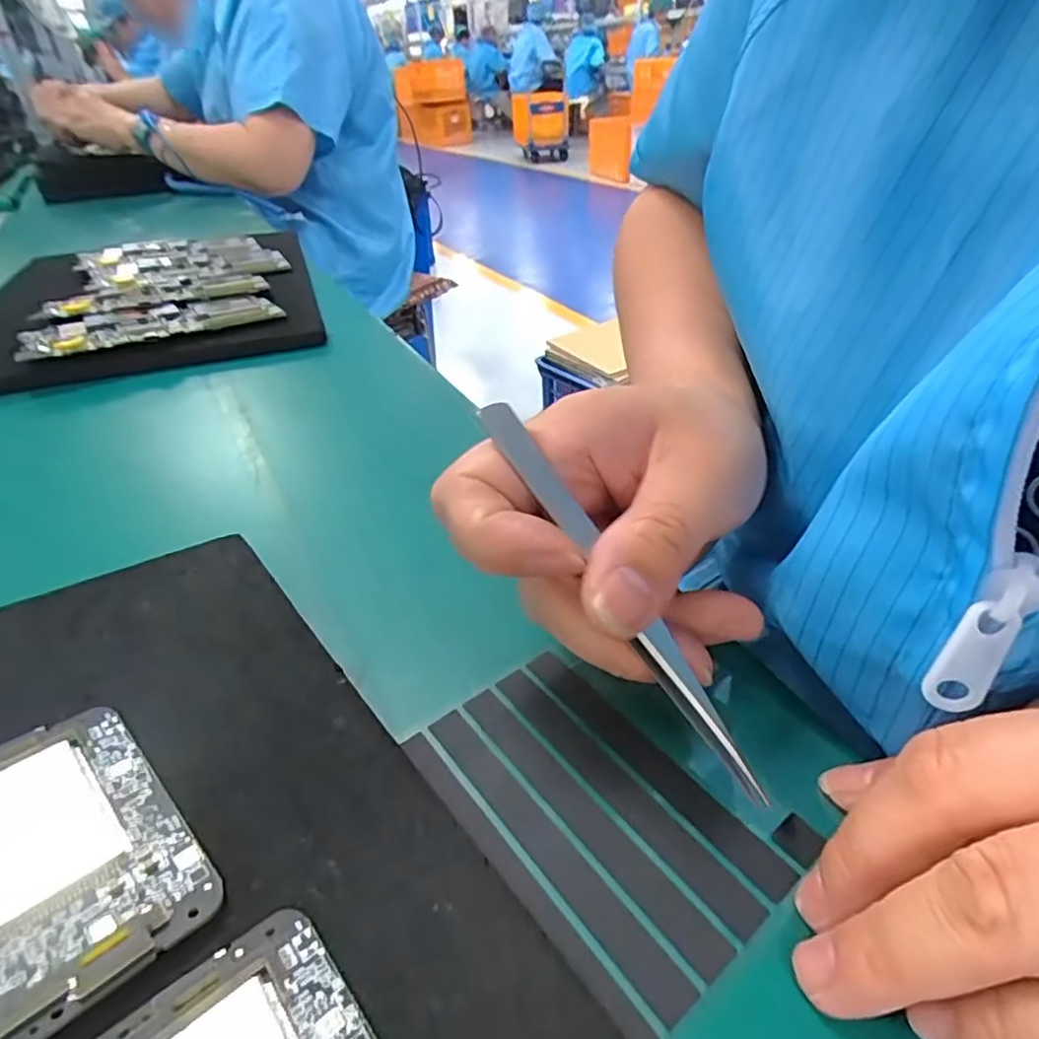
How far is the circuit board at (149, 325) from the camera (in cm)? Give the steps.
Edge pixels: (13, 355), (283, 309)
Real span: about 18.1 cm
Apparent span = sqrt((283 - 13)^2 + (355 - 309)^2) = 274 px
Focal length: about 630 px
Distance from the camera = focal length * real span / apparent span = 630 * 18.1 / 274 = 41.6 cm
